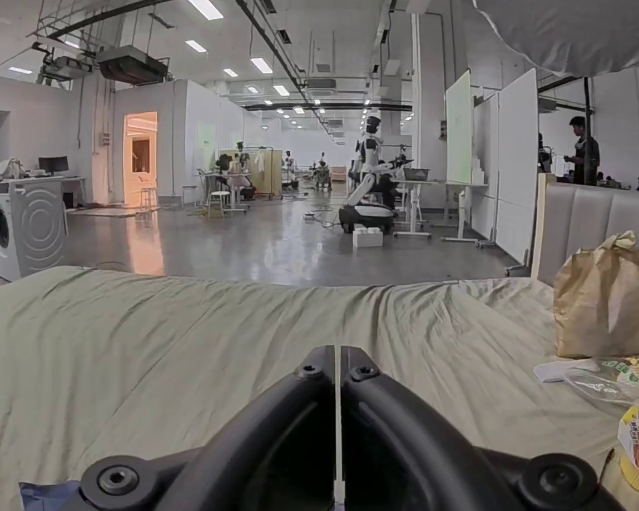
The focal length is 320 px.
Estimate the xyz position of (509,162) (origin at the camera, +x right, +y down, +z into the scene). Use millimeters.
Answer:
(1895, -887, 2682)

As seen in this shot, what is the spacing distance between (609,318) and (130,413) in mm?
879

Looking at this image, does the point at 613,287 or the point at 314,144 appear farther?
the point at 314,144

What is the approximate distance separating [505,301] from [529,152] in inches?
82.69

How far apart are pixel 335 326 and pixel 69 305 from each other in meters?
0.79

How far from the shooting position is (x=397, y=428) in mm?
69

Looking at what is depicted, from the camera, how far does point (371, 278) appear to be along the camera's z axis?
8.460ft

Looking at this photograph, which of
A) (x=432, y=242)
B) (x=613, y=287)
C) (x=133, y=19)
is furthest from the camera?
(x=133, y=19)

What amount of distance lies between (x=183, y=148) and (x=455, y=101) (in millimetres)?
5702

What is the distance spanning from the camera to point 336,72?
712.0cm

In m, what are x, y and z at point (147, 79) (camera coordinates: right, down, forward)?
(-4.100, -3.912, 5.869)

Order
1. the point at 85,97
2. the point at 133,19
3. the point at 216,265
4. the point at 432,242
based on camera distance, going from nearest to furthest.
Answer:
the point at 216,265, the point at 432,242, the point at 133,19, the point at 85,97

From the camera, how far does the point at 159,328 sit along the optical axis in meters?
0.71

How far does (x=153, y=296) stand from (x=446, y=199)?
470.1 centimetres

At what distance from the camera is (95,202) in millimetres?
6103

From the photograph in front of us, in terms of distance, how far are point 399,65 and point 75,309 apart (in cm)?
737.5

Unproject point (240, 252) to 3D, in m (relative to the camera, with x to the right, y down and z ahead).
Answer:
(-0.874, -0.026, 3.440)

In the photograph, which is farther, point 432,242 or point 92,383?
point 432,242

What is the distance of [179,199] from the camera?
667.7cm

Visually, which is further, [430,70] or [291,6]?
[291,6]

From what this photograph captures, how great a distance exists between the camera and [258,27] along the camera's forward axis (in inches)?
186.38

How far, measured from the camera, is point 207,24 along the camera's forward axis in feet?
18.15

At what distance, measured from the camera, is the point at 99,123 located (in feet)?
19.40
